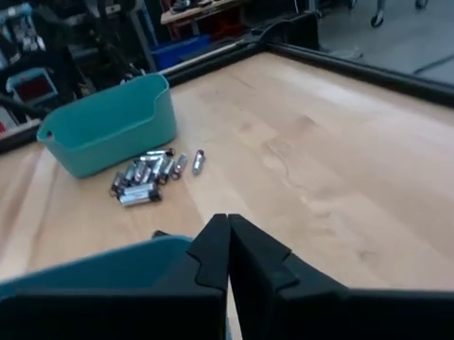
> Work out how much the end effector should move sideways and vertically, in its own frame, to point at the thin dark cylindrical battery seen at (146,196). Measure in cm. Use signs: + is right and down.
[-7.4, 9.7]
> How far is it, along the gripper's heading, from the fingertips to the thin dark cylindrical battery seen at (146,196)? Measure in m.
0.229
